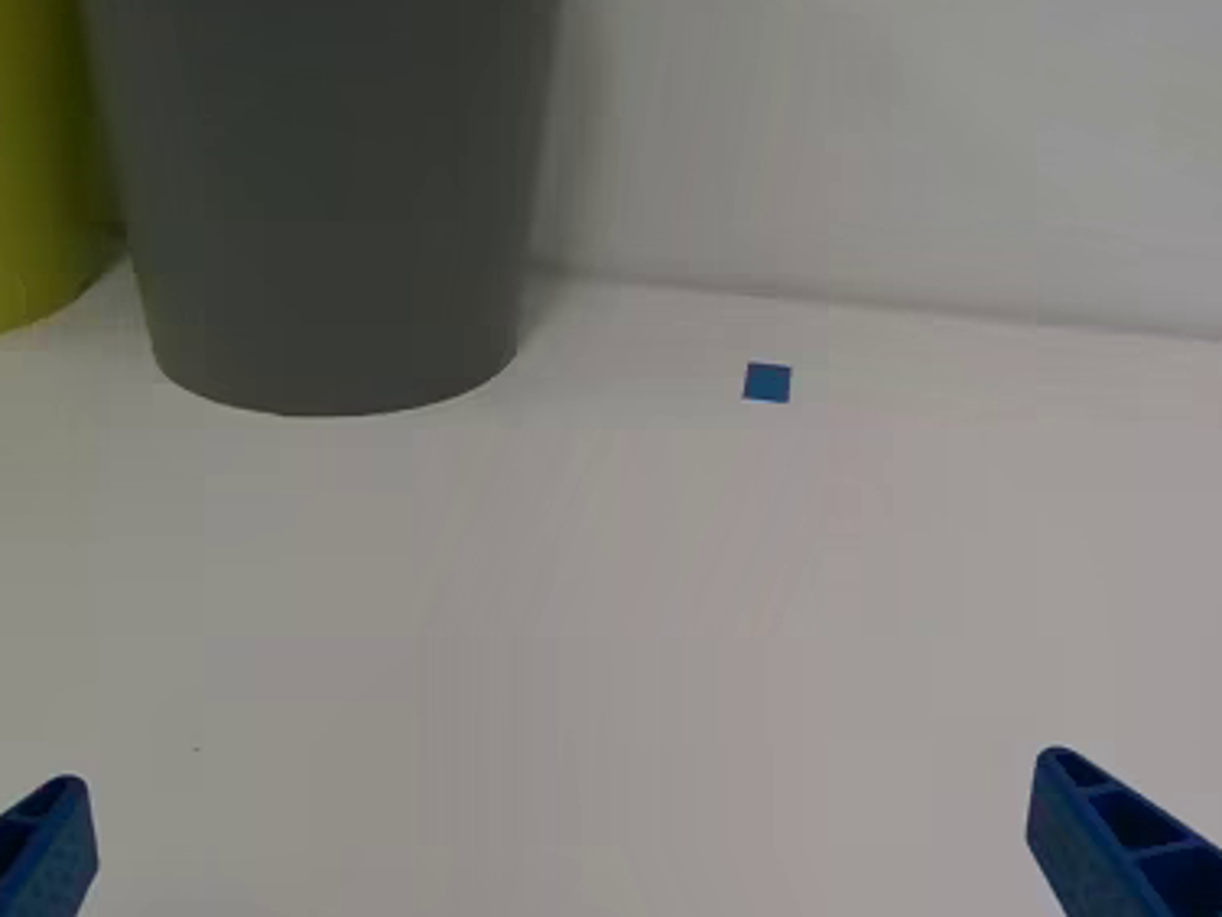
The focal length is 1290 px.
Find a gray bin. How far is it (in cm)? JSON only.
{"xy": [323, 63], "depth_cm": 42.7}
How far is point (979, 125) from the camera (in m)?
0.59
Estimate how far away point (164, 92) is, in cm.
44.1
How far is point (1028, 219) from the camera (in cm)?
60.4
